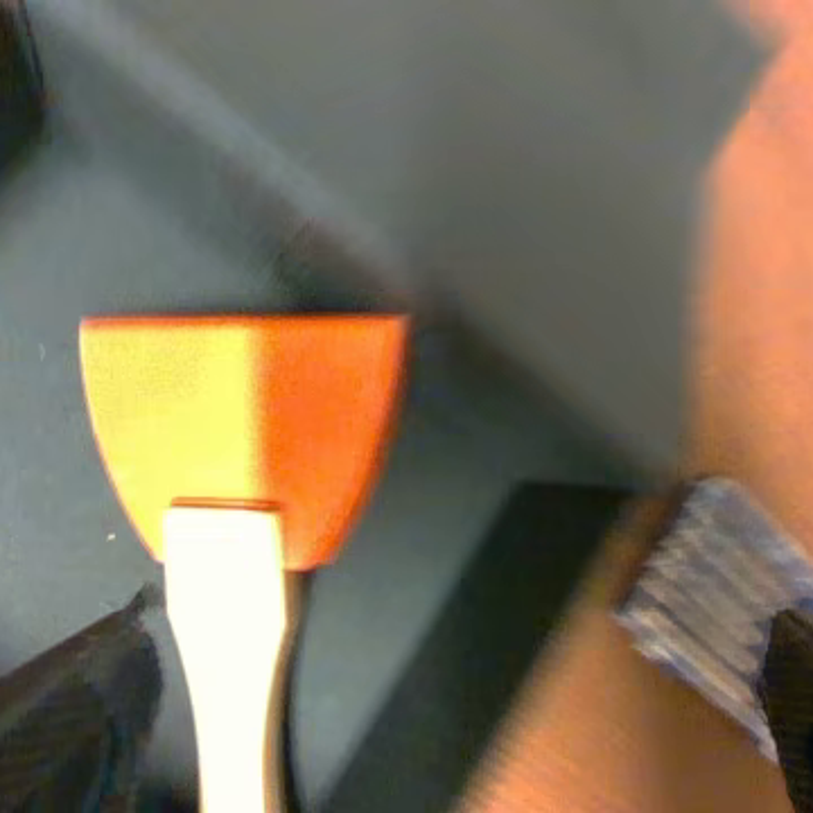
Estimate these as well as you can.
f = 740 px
**Question:** How far should you strafe to line up with the orange scraper?
**Answer:** Measured left/right from the fingertips, the orange scraper sits 6.2 cm left.

**Question:** How far does the TCP still need to travel forward to reach the level of the orange scraper?
**Answer:** The approach depth from the fingertips to the orange scraper is about 12.3 cm.

